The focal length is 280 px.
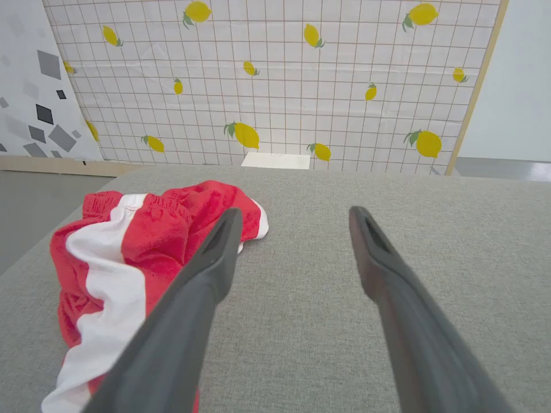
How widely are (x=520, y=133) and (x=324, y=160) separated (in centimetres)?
73.4

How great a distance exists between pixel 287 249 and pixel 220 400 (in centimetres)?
14.3

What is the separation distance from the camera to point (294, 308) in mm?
241

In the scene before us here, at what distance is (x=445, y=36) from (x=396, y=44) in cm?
12.1

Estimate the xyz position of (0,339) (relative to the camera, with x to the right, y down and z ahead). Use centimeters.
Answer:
(-23.5, 11.5, 23.8)

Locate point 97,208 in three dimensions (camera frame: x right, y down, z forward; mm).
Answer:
(-149, 1, 236)

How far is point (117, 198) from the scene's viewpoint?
234 millimetres

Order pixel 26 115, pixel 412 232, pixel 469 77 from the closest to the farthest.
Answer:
1. pixel 412 232
2. pixel 469 77
3. pixel 26 115

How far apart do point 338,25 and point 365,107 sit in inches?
9.35

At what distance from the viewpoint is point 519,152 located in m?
1.005

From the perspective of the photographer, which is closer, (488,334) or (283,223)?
(488,334)

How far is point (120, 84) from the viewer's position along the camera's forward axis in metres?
0.894

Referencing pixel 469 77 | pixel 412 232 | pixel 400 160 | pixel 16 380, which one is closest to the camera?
pixel 16 380

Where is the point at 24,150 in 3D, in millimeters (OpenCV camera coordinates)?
(-1010, -225, 1116)

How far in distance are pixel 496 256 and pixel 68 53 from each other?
1.170m

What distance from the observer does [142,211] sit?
215 millimetres

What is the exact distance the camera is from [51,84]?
92.1 centimetres

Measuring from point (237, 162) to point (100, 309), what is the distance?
85.0 cm

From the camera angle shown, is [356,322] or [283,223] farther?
[283,223]

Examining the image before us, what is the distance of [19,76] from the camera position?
0.916m

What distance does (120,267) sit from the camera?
0.196m

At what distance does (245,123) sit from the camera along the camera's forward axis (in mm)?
917

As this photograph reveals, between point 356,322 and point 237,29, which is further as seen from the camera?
point 237,29
